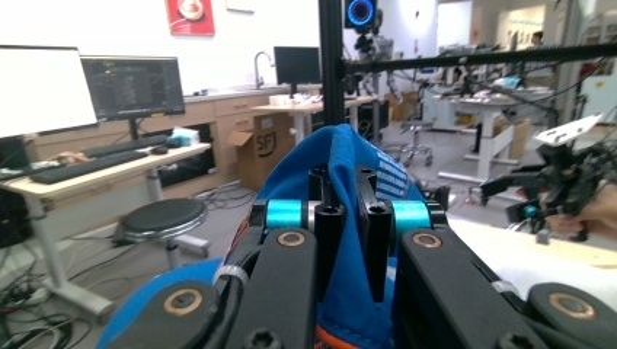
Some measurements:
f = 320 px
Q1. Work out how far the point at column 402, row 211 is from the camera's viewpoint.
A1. 88 mm or so.

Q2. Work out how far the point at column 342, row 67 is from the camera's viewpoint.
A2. 1435 mm or so.

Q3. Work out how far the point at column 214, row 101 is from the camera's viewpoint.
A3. 2791 mm or so.

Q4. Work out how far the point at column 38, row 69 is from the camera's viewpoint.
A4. 1304 mm or so.

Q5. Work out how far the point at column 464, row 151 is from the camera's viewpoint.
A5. 3621 mm or so.

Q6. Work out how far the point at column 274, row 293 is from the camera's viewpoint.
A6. 56 mm or so.

